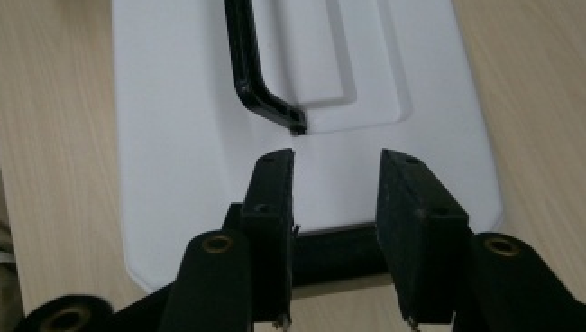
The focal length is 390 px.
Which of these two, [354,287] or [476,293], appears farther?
[354,287]

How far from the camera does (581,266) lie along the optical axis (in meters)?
0.310

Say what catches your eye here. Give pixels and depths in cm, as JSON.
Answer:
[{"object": "latch", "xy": [339, 255], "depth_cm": 17.1}, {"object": "handle", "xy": [242, 44], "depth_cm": 13.7}]

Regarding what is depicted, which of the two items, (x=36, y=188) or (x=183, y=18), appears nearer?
(x=183, y=18)

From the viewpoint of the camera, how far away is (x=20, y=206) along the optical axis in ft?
1.075

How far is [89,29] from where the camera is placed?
1.186 ft

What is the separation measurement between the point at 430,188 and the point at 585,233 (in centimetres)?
31.7

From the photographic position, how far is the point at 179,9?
0.197 meters

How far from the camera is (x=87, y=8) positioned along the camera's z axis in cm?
36.6

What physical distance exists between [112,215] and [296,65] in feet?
0.721

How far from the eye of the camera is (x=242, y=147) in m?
0.180

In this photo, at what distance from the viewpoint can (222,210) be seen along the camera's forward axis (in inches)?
6.89

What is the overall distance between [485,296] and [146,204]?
149 mm

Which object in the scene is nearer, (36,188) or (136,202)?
(136,202)

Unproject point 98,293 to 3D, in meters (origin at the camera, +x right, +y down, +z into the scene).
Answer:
(-0.154, 0.100, 0.313)

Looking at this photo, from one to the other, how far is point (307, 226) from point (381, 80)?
0.080 meters

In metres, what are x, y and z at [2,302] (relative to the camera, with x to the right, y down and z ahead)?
(-0.278, 0.130, 0.382)

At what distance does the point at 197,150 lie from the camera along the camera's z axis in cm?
18.0
